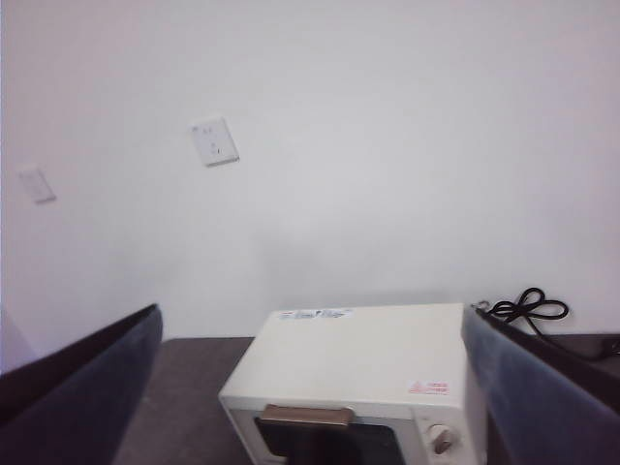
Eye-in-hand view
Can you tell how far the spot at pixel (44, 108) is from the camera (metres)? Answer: About 0.992 metres from the camera.
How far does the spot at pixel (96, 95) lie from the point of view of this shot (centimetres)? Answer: Estimated at 93.2 centimetres.
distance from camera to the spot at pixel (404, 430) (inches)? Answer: I'd estimate 22.5 inches.
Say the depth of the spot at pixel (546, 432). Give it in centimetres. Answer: 9.4 centimetres.
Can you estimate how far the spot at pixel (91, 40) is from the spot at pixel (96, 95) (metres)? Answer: Looks like 0.111 metres.
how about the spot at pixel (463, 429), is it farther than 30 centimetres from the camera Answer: Yes.
